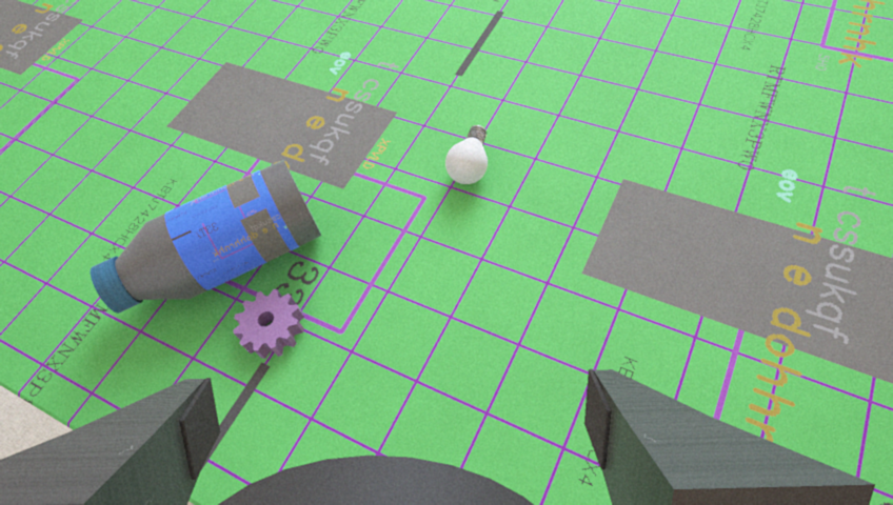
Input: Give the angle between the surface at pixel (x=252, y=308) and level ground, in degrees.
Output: approximately 0 deg
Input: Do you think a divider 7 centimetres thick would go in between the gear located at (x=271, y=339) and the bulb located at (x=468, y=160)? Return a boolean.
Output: true
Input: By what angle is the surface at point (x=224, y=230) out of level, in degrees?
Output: approximately 38 deg
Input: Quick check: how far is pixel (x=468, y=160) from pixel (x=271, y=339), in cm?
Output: approximately 15 centimetres
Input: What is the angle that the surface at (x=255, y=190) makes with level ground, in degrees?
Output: approximately 5 deg
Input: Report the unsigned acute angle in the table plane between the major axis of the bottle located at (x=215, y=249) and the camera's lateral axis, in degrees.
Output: approximately 27 deg
